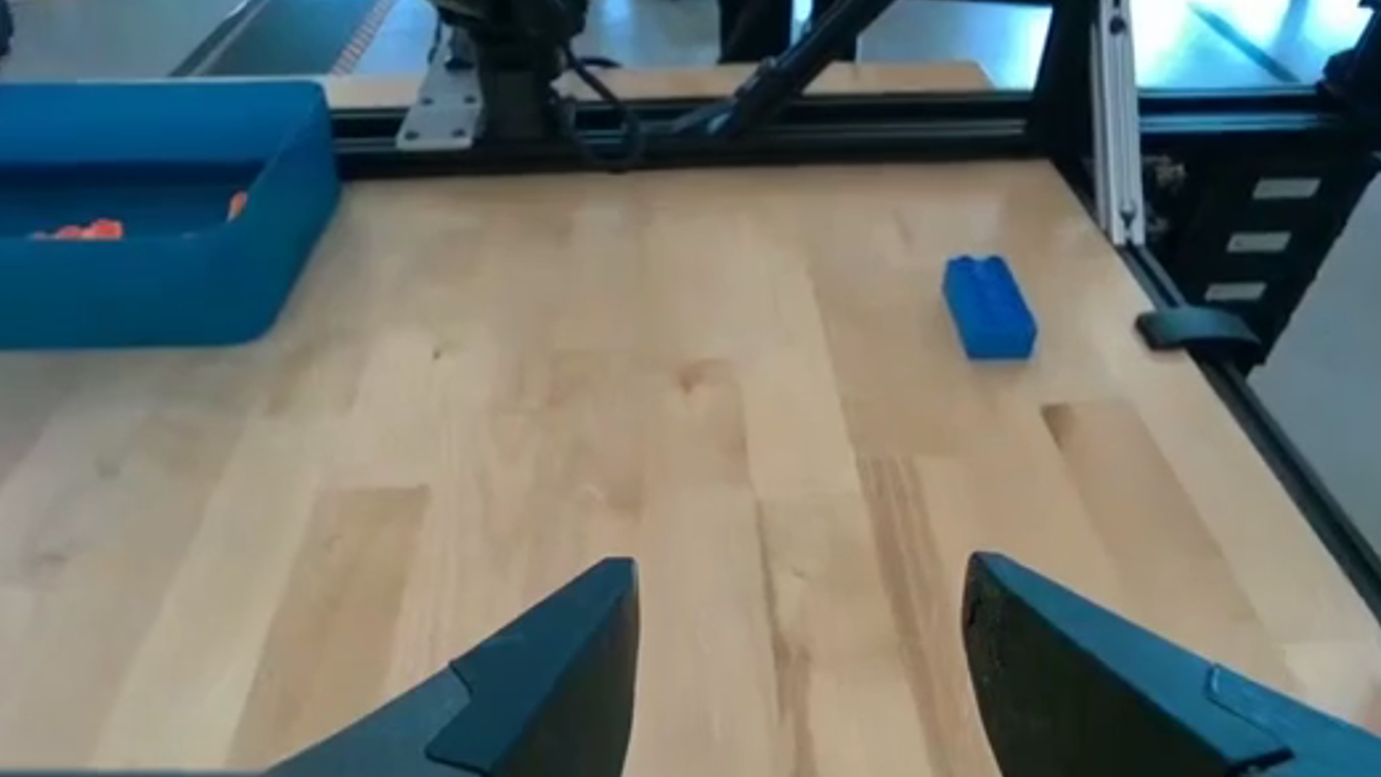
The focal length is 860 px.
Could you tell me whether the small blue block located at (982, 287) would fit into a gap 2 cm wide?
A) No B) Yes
A)

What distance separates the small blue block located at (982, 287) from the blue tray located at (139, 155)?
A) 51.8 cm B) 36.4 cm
A)

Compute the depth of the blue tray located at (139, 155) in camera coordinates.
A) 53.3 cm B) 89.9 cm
A)

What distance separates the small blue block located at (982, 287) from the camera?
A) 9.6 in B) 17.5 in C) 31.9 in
B)

